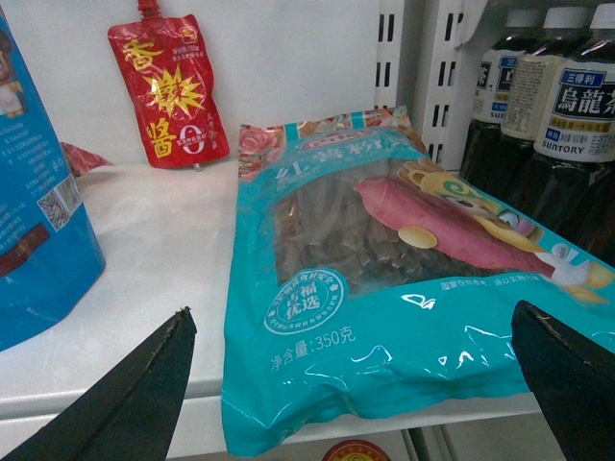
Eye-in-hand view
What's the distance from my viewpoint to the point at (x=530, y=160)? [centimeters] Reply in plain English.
It's about 34.8 centimeters away.
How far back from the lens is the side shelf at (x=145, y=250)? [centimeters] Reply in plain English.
The side shelf at (x=145, y=250) sits about 29.1 centimeters away.
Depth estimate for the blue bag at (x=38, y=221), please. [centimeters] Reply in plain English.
It's 20.9 centimeters away.
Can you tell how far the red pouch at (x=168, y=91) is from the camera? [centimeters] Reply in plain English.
About 41.0 centimeters.
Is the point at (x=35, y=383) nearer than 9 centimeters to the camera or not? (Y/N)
N
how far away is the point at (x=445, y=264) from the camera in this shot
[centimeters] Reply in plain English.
19.1 centimeters, roughly.
